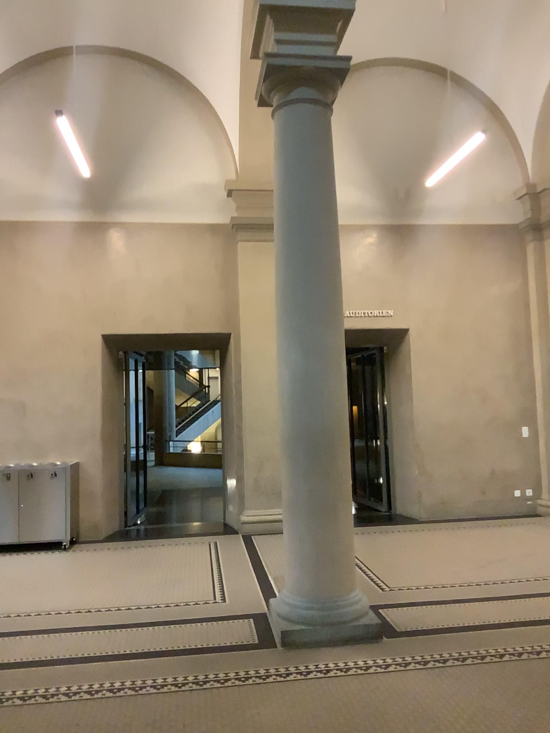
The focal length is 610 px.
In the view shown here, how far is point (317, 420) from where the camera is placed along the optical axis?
438cm

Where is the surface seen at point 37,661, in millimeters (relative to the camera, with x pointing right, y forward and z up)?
(-1481, 3807, -1897)

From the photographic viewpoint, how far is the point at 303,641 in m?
4.09

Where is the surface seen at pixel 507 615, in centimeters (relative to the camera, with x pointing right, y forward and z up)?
(171, 445, -188)

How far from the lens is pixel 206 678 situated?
3609 mm

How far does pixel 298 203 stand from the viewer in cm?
457

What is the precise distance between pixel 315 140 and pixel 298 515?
111 inches

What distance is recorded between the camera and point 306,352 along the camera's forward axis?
175 inches

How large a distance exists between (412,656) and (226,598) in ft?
5.69

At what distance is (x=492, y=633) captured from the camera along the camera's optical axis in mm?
4164

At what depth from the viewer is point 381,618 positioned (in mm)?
4484

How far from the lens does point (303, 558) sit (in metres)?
4.36

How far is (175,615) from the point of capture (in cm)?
461

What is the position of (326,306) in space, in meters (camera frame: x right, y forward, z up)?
(0.39, 4.47, 0.38)
